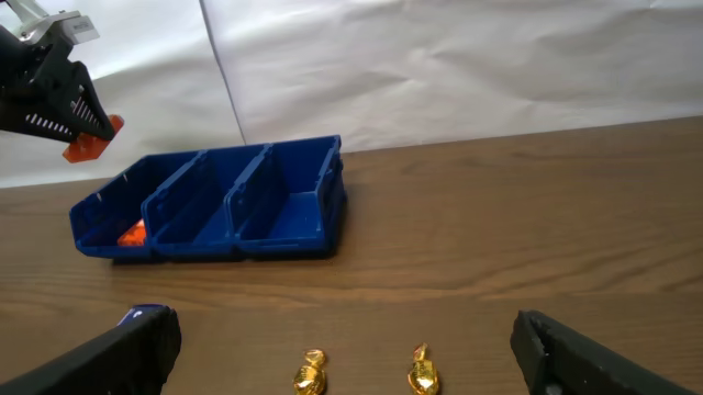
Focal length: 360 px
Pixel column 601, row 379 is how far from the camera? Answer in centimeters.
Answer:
Estimated at 6.8 centimeters.
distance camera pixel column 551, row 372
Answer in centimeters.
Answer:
Maybe 8.4 centimeters.
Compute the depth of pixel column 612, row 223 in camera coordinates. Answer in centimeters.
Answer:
The depth is 36.6 centimeters.
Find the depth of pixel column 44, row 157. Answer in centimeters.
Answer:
Close to 70.2 centimeters.
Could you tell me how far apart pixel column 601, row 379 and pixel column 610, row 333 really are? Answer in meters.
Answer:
About 0.250 meters, straight-line.
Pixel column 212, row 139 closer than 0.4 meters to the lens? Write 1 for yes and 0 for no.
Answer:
0
